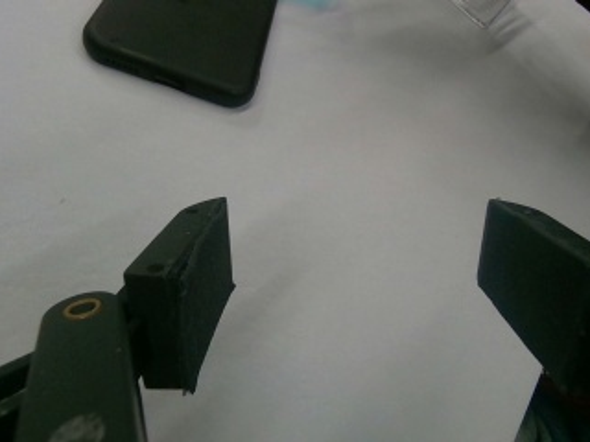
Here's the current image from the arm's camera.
The depth at the spot at x=578, y=166 is 28.4 centimetres.
The spot at x=306, y=76 is at a depth of 22.6 centimetres.
Depth-wise, of the spot at x=421, y=321 and the spot at x=2, y=330, the nearer is the spot at x=2, y=330.
Measured from the camera, the spot at x=579, y=291 is 7.0 centimetres away.
